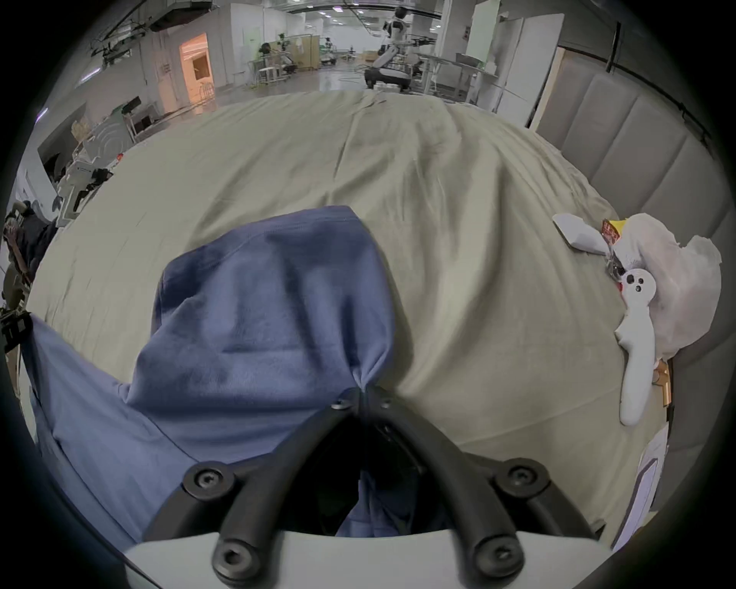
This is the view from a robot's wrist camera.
the surface at (444, 206) camera range: 0.174 m
measured distance the surface at (382, 418) to the surface at (246, 366): 0.081 m
measured depth of the surface at (227, 340): 0.112 m
the surface at (279, 398) distance from lens: 0.099 m
camera range to the surface at (184, 336): 0.109 m
camera-to-surface at (246, 366) distance: 0.106 m
closer to viewer the surface at (382, 418) vs the surface at (514, 307): the surface at (382, 418)
point-to-point distance the surface at (227, 340)–the surface at (444, 206): 0.195 m
